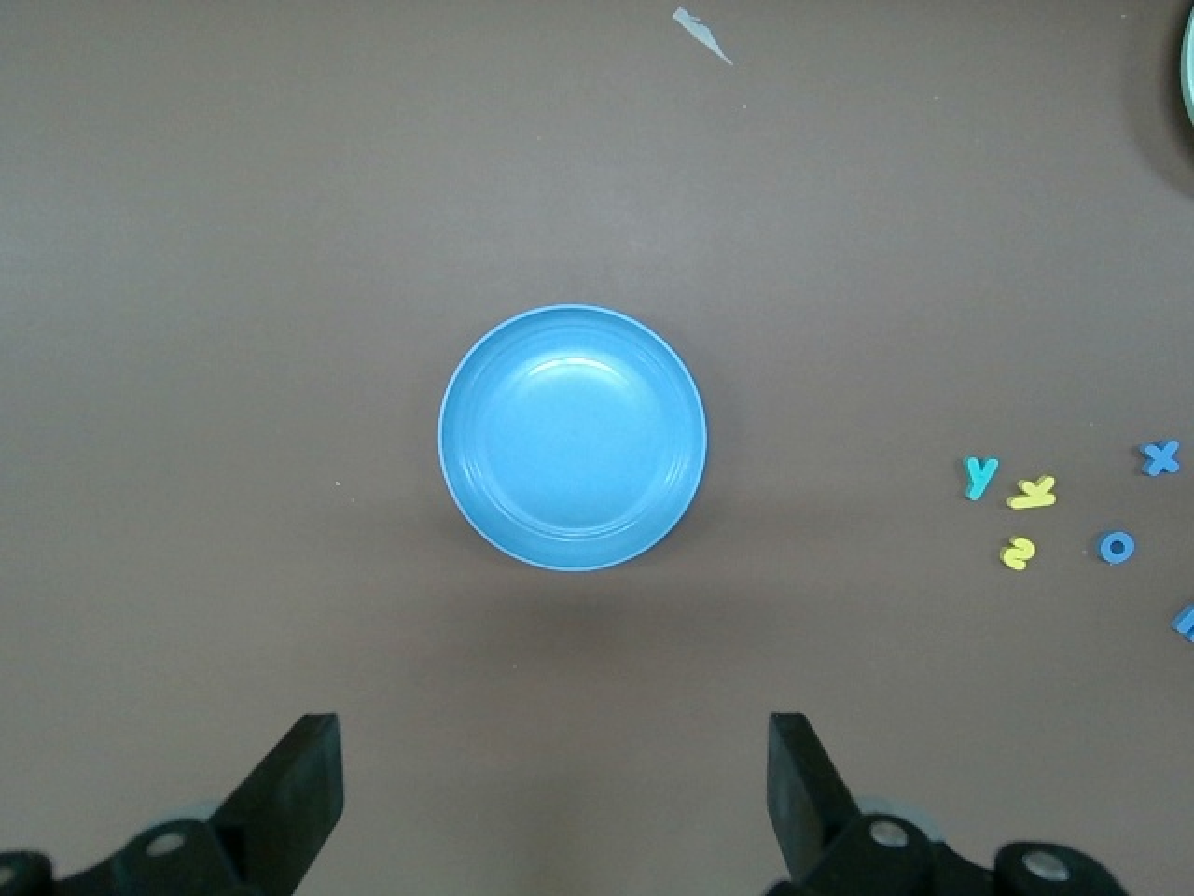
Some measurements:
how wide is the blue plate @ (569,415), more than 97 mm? yes
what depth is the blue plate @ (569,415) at 546 mm
